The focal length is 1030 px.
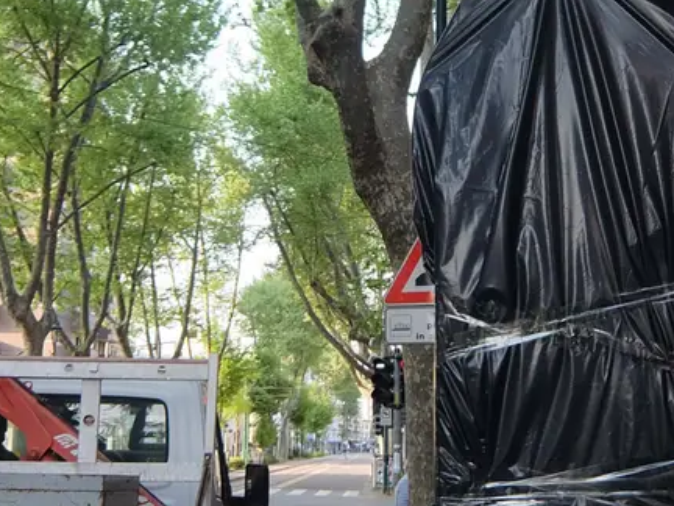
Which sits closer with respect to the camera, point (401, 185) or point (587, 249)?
point (587, 249)

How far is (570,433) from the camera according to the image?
2.09m

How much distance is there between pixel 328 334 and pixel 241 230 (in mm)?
6255

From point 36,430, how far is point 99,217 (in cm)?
2174

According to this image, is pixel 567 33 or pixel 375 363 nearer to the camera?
pixel 567 33

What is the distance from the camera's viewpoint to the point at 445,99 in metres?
2.38

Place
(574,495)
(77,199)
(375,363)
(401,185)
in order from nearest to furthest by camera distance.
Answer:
(574,495)
(401,185)
(375,363)
(77,199)

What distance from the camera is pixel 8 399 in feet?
21.3

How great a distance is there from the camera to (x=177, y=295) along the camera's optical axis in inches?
1500

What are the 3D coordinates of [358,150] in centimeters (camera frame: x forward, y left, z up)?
(912, -19, 90)

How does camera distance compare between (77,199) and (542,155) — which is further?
(77,199)

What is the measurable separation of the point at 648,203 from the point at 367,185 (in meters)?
7.21

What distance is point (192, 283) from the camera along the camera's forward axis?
115 feet

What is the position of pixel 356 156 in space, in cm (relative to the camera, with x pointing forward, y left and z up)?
(920, -18, 85)

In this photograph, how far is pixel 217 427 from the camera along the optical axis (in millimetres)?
6793

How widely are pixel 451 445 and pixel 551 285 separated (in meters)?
0.41

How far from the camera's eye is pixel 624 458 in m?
2.07

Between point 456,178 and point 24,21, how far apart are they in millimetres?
17996

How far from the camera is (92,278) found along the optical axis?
32.1m

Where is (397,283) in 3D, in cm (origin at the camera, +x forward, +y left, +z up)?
(616, -36, -18)

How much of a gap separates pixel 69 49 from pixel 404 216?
475 inches

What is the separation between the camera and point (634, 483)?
205cm

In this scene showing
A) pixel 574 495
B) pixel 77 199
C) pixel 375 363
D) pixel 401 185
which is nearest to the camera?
pixel 574 495
